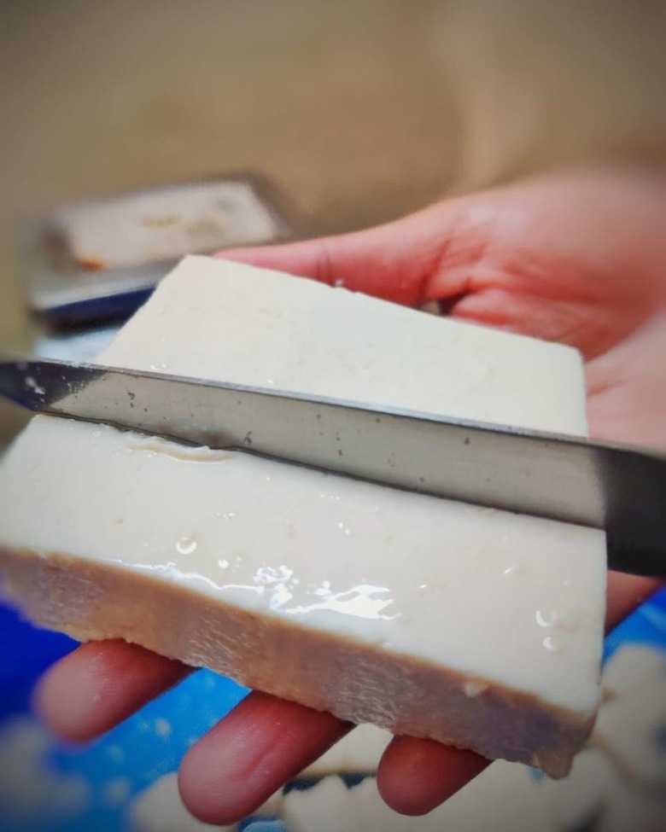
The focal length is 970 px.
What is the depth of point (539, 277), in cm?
51.1
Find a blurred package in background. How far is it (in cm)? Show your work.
Location: (142, 243)
Endpoints: (29, 282), (280, 194)
Apparent size = √((280 - 29)² + (282 - 194)²) = 266 px
Actual size ≈ 11.5 cm
Distance from the camera = focal length × actual size / apparent size = 970 × 11.5 / 266 = 41.9 cm
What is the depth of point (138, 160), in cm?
33.7
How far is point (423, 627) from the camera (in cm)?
35.2
